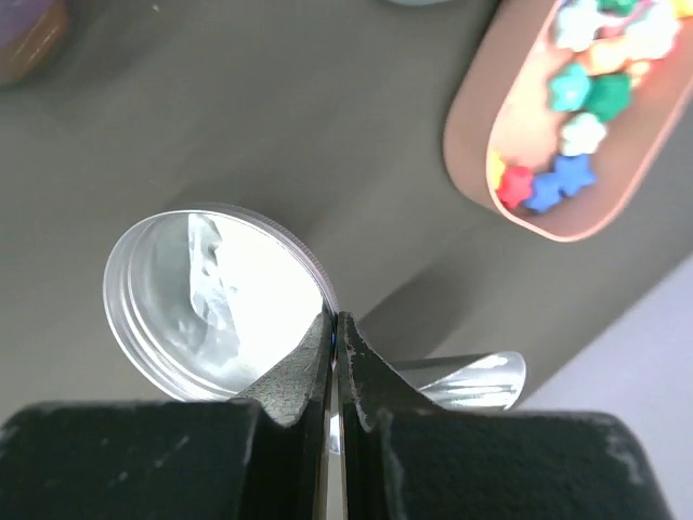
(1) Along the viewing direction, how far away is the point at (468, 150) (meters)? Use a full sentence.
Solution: The distance between the lens and the point at (468, 150) is 0.19 m.
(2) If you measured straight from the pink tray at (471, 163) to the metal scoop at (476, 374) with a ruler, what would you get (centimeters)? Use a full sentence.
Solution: distance from the pink tray at (471, 163) to the metal scoop at (476, 374) is roughly 10 cm
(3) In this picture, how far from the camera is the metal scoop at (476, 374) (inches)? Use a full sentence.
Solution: The metal scoop at (476, 374) sits 8 in from the camera.
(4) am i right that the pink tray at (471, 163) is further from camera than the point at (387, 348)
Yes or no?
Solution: no
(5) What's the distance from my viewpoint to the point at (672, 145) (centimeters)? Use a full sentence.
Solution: Along the camera's viewing axis, the point at (672, 145) is 28 cm out.
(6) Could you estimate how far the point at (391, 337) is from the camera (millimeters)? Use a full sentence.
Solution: From the viewpoint of this photo, the point at (391, 337) is 258 mm away.
